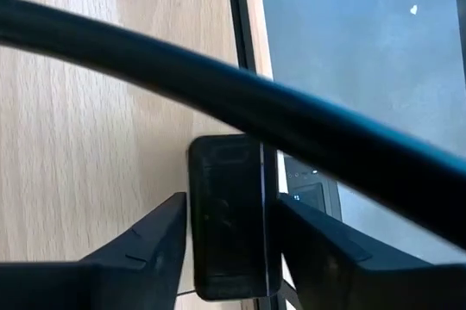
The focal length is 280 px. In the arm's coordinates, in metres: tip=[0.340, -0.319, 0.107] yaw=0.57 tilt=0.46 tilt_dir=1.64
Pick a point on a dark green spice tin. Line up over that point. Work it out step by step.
Dark green spice tin: at (226, 214)
Where the gripper would land: (233, 203)
Gap right in the picture: about -0.008 m
Gap up in the picture: about -0.001 m
Picture right, in the arm's axes = (cos(yaw), sin(yaw)) = (cos(0.57), sin(0.57)) = (0.842, 0.540)
Picture up, in the arm's axes = (-sin(yaw), cos(yaw)) = (-0.540, 0.842)
Move = gap right * picture right + gap up * picture up = -0.008 * (0.842, 0.540) + (-0.001) * (-0.540, 0.842) = (-0.006, -0.005) m
Target = tip + move = (0.340, -0.319) + (-0.006, -0.005) = (0.334, -0.324) m
Length of the move = sqrt((-0.006)^2 + (-0.005)^2) = 0.008 m
Already lined up (within 0.02 m)? 0.008 < 0.02, so yes
